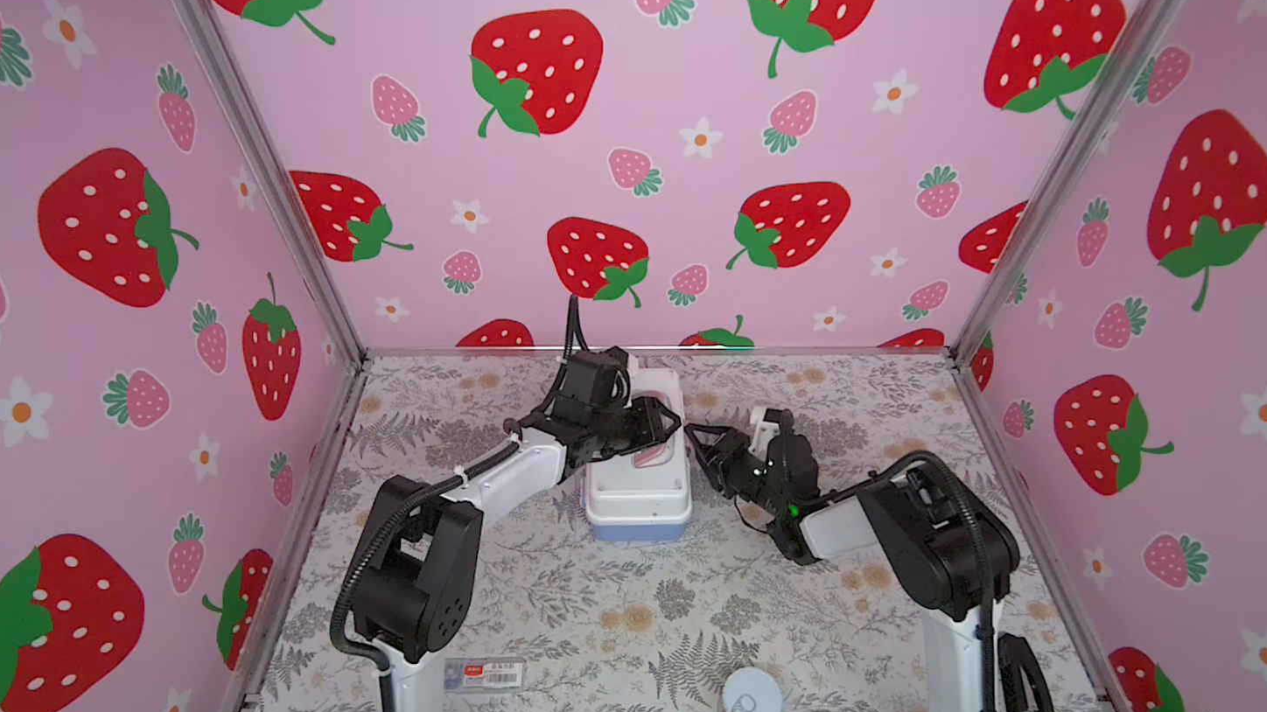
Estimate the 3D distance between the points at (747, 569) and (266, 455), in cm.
76.6
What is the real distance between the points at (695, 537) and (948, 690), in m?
0.427
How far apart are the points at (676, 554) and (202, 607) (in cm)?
64.8
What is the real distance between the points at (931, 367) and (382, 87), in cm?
105.1
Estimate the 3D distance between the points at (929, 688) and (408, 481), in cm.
55.8
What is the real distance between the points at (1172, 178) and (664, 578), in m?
0.845
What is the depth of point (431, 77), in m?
0.891
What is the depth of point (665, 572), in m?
0.955
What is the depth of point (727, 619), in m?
0.906
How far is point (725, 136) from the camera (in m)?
0.955
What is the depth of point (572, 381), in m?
0.764
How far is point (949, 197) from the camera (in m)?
1.031
